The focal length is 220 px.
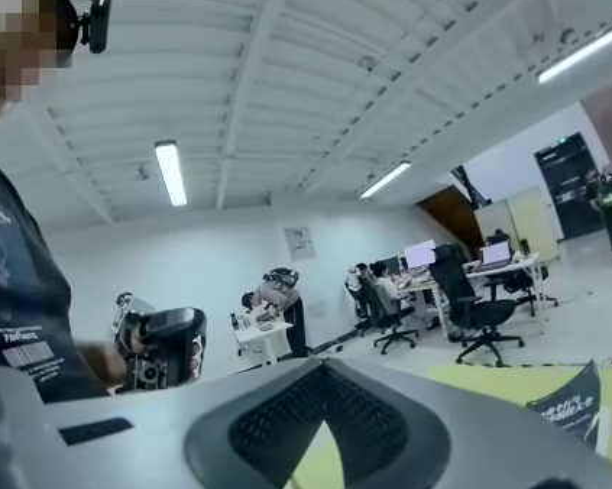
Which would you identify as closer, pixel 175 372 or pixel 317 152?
pixel 175 372

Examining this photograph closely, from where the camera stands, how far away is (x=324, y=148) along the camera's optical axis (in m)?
3.049

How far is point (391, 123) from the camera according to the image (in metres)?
2.728

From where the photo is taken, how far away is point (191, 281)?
3161 millimetres

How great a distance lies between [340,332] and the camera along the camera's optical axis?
3.698m

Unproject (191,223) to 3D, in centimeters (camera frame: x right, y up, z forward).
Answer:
(-189.0, 35.7, 342.7)

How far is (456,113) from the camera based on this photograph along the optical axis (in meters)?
2.580

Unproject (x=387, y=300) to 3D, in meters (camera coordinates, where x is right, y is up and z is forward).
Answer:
(1.041, -0.717, 2.641)

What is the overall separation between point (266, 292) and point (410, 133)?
3.272m

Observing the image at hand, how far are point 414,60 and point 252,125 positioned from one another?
6.024 feet

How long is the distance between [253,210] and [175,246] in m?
1.454

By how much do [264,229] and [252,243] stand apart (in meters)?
0.342

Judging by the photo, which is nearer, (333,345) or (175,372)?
(175,372)

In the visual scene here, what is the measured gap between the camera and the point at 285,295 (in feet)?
9.995

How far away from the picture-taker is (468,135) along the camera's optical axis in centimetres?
294.4

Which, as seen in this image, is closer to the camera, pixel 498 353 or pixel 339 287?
pixel 498 353

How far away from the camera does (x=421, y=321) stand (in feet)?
9.399
